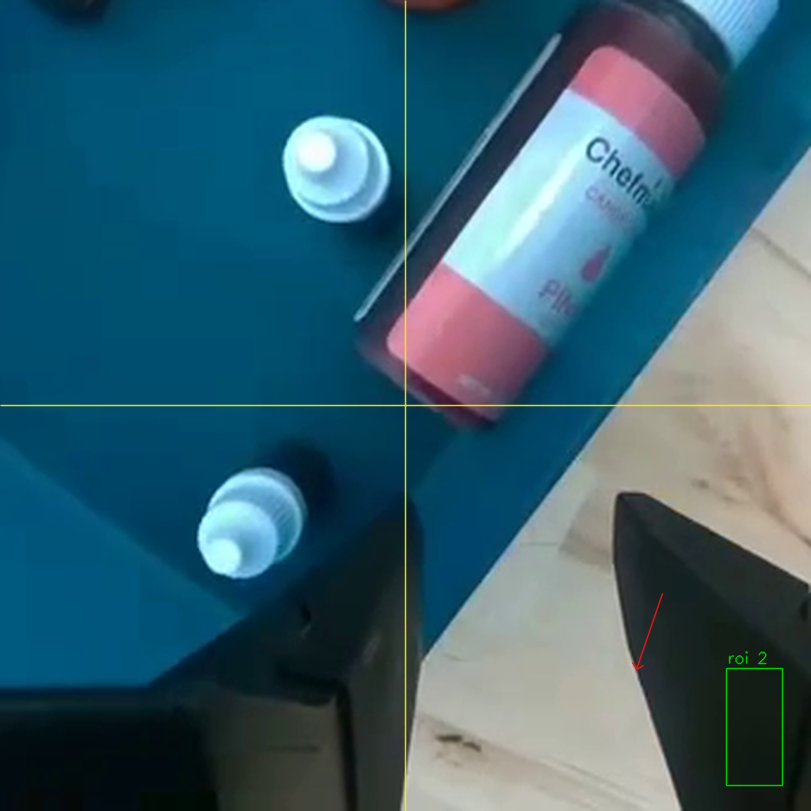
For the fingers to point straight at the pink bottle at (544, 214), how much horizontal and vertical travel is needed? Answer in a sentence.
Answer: You'd go 0.7 cm to the right and 3.7 cm up.
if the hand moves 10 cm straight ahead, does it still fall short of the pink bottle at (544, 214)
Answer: No
